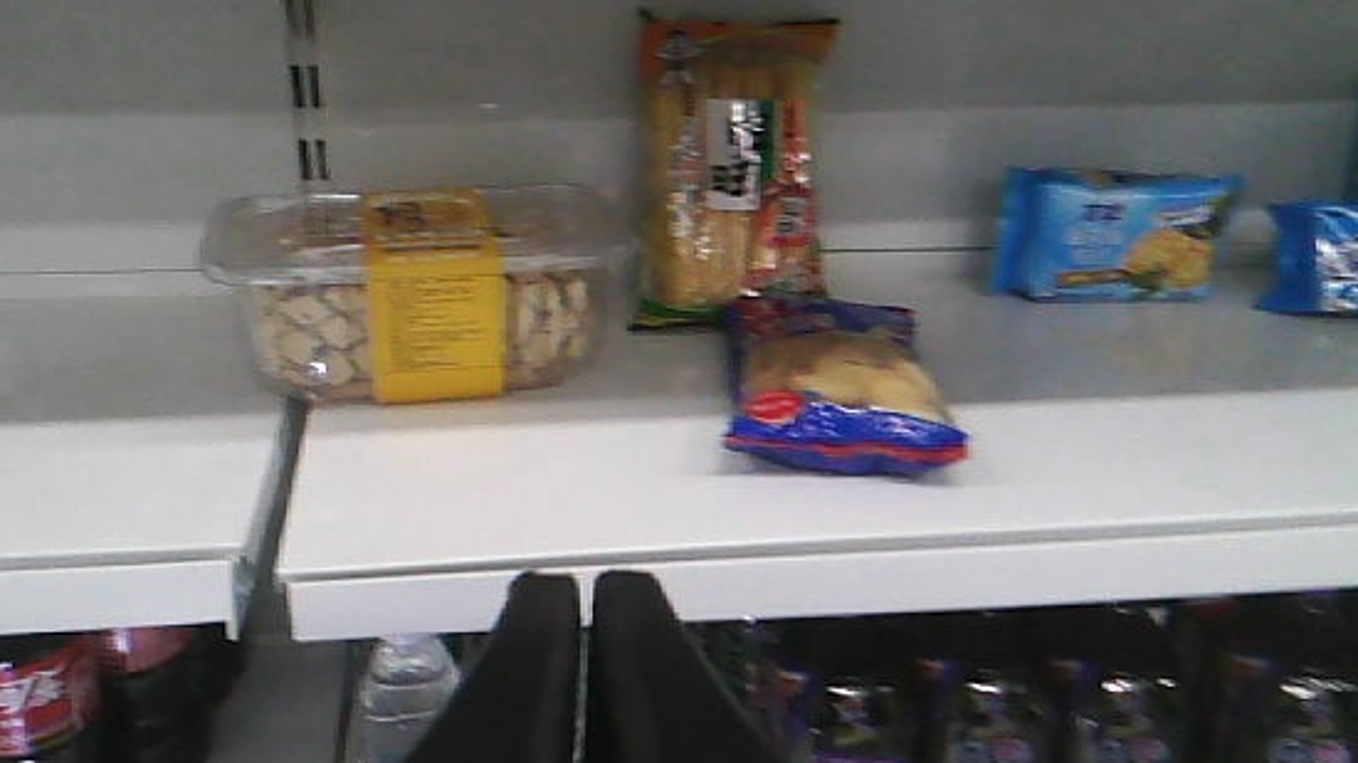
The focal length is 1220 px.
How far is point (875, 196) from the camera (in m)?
0.869
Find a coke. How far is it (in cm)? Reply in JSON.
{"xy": [25, 692], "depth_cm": 67.8}
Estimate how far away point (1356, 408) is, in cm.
65.2
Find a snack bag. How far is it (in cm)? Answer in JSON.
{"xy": [830, 393], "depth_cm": 61.0}
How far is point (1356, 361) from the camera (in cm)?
71.0
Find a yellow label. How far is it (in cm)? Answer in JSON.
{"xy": [435, 270], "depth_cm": 64.1}
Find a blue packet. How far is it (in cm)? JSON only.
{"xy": [1085, 233], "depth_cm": 79.7}
